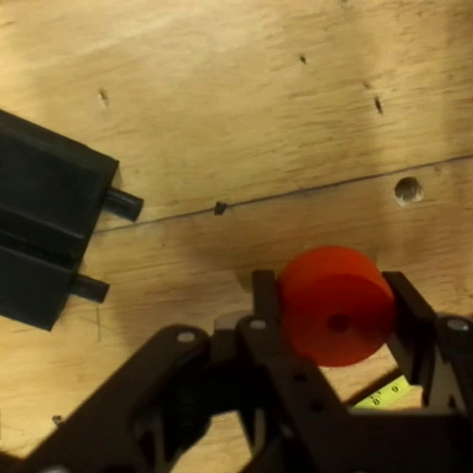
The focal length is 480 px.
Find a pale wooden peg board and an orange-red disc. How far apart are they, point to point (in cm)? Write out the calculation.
Pale wooden peg board: pixel (238, 123), depth ≈ 16.0 cm
Orange-red disc: pixel (335, 293), depth ≈ 15.1 cm
Difference across the image ≈ 6.3 cm
Depth difference = 16.0 - 15.1 = 0.9 cm
Straight-line distance = √(difference across the image² + depth difference²) = √(6.3² + 0.9²) = 6.4 cm
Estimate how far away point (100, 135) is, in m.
0.157
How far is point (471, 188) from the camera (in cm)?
17.6
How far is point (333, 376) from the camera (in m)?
0.203
